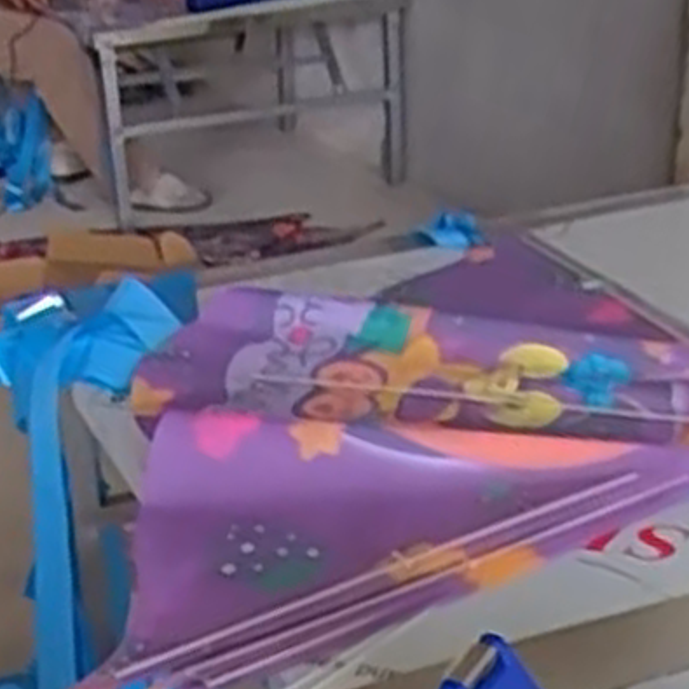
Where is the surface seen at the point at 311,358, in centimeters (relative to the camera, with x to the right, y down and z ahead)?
(-2.7, 1.2, 107.1)

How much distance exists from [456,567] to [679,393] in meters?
0.28

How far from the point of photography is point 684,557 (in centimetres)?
79.7

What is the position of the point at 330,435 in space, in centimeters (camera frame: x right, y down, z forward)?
(-0.9, 6.0, 87.5)

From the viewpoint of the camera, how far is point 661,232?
137.5 centimetres

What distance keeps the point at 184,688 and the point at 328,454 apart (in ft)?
0.74

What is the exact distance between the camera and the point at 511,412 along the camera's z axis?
38.71 inches

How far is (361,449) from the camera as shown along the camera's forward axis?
0.86 m

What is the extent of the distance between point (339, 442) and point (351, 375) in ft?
0.57

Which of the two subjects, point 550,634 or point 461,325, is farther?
point 461,325

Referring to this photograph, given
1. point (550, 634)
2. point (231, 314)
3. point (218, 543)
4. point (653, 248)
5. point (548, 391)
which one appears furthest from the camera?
point (653, 248)

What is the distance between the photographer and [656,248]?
4.388 feet

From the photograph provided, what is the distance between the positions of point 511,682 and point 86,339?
60.3 centimetres

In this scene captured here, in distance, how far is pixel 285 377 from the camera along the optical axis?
1.05 metres

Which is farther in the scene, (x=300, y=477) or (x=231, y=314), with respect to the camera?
(x=231, y=314)

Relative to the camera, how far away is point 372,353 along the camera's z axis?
1.06 meters

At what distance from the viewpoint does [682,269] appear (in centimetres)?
127.8

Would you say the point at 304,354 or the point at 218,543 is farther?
the point at 304,354

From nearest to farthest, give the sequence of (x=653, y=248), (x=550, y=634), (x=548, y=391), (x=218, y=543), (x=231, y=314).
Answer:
(x=550, y=634) → (x=218, y=543) → (x=548, y=391) → (x=231, y=314) → (x=653, y=248)

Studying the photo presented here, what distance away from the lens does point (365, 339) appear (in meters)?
1.07

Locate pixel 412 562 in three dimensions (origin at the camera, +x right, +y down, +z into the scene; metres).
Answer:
(0.040, 0.128, 0.773)

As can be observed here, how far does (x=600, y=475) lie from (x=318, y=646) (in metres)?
0.24

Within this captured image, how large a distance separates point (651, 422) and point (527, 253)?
0.39 metres
